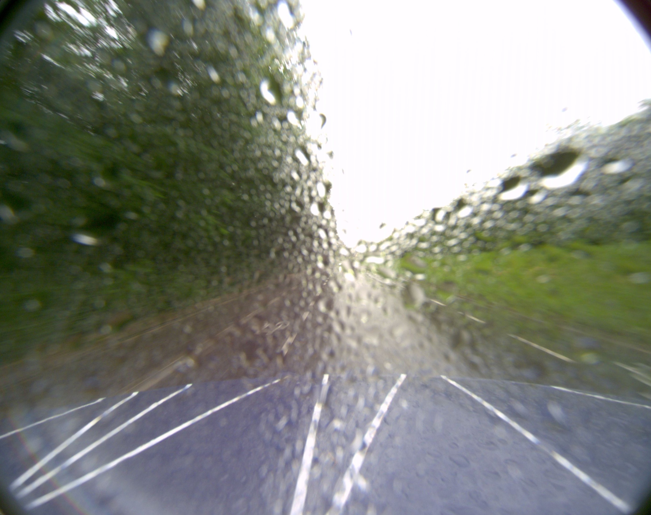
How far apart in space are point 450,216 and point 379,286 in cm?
786

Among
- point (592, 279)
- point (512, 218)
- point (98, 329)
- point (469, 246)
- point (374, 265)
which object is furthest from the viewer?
point (374, 265)

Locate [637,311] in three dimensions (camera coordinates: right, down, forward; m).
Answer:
(5.77, 0.95, 4.24)

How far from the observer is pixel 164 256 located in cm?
637

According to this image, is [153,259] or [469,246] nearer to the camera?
[153,259]

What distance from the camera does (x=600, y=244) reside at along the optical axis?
7.28 meters

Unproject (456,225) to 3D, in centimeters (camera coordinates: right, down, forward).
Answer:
(894, -241, 1581)

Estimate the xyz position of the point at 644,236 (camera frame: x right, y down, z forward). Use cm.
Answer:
(860, -64, 618)

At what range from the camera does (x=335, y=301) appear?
8.91m

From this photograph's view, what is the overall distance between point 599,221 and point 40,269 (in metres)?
13.9

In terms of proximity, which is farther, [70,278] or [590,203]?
[590,203]

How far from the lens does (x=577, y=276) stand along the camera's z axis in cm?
590

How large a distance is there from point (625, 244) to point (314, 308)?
9416mm

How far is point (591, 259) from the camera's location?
6302 mm

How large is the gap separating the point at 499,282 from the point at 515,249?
390 cm

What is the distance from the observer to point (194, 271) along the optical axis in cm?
723

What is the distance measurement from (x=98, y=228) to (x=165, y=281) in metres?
2.72

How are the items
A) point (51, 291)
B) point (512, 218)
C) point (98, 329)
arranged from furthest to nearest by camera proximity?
point (512, 218)
point (98, 329)
point (51, 291)

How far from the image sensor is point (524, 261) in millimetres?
8392

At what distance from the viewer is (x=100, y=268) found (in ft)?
16.9

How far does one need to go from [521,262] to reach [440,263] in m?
7.24

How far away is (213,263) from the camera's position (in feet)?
26.2
